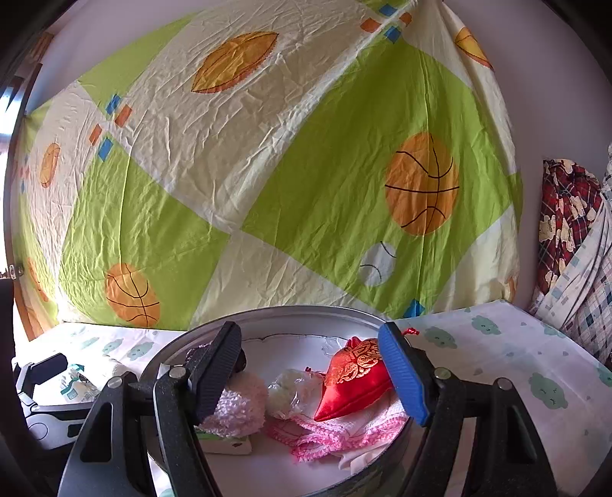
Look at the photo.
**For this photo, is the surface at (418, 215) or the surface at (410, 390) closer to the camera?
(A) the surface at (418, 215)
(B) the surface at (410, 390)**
(B) the surface at (410, 390)

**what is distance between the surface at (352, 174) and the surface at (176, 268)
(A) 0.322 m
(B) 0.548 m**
(A) 0.322 m

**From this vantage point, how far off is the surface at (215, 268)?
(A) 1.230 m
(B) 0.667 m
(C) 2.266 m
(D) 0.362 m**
(D) 0.362 m

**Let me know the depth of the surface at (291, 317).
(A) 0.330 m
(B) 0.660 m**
(A) 0.330 m

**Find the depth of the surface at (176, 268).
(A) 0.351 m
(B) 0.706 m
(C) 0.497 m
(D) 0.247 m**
(A) 0.351 m

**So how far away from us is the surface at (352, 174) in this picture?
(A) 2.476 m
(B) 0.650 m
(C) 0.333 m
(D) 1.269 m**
(C) 0.333 m

